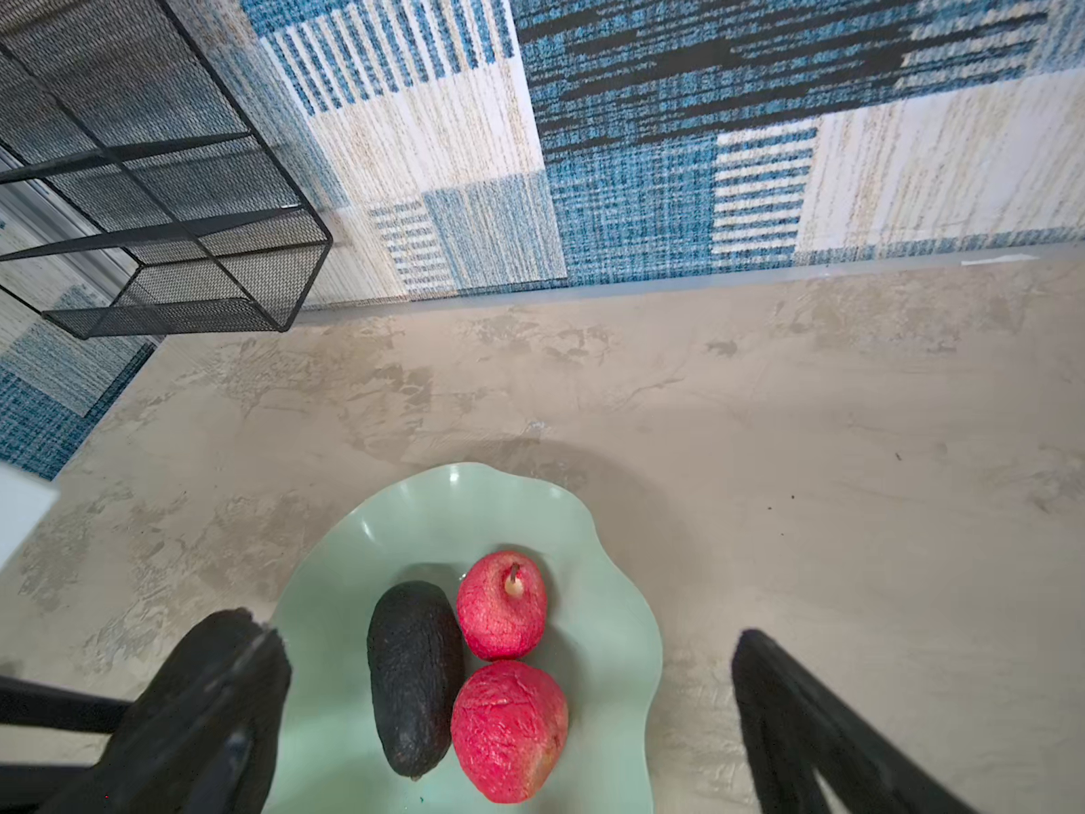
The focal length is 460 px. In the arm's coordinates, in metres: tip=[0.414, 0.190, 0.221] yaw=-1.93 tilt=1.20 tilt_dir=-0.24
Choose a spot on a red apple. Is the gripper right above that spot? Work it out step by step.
Red apple: pixel (510, 705)
Spot straight below the gripper: (605, 750)
Offset right in the picture ≈ -0.042 m
Offset up in the picture ≈ 0.018 m
Picture right, in the arm's axes = (cos(yaw), sin(yaw)) = (cos(-1.93), sin(-1.93)) = (-0.352, -0.936)
Picture up, in the arm's axes = (-sin(yaw), cos(yaw)) = (0.936, -0.352)
Move = offset right × picture right + offset up × picture up = -0.042 × (-0.352, -0.936) + 0.018 × (0.936, -0.352) = (0.032, 0.033) m
New position = tip + move = (0.414, 0.190) + (0.032, 0.033) = (0.446, 0.223) m
Distance to move = √(0.032² + 0.033²) = 0.046 m
Lined up (within 0.02 m)? 0.046 ≥ 0.02, so no
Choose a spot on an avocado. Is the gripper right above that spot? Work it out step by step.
Avocado: pixel (415, 637)
Spot straight below the gripper: (605, 750)
Offset right in the picture ≈ -0.098 m
Offset up in the picture ≈ 0.052 m
Picture right, in the arm's axes = (cos(yaw), sin(yaw)) = (cos(-1.93), sin(-1.93)) = (-0.352, -0.936)
Picture up, in the arm's axes = (-sin(yaw), cos(yaw)) = (0.936, -0.352)
Move = offset right × picture right + offset up × picture up = -0.098 × (-0.352, -0.936) + 0.052 × (0.936, -0.352) = (0.083, 0.073) m
New position = tip + move = (0.414, 0.190) + (0.083, 0.073) = (0.497, 0.263) m
Distance to move = √(0.083² + 0.073²) = 0.111 m
Lined up (within 0.02 m)? 0.111 ≥ 0.02, so no
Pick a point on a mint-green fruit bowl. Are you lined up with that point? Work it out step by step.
Mint-green fruit bowl: pixel (464, 510)
Spot straight below the gripper: (605, 750)
Offset right in the picture ≈ -0.071 m
Offset up in the picture ≈ 0.121 m
Picture right, in the arm's axes = (cos(yaw), sin(yaw)) = (cos(-1.93), sin(-1.93)) = (-0.352, -0.936)
Picture up, in the arm's axes = (-sin(yaw), cos(yaw)) = (0.936, -0.352)
Move = offset right × picture right + offset up × picture up = -0.071 × (-0.352, -0.936) + 0.121 × (0.936, -0.352) = (0.138, 0.024) m
New position = tip + move = (0.414, 0.190) + (0.138, 0.024) = (0.552, 0.214) m
Distance to move = √(0.138² + 0.024²) = 0.140 m
Lined up (within 0.02 m)? 0.140 ≥ 0.02, so no
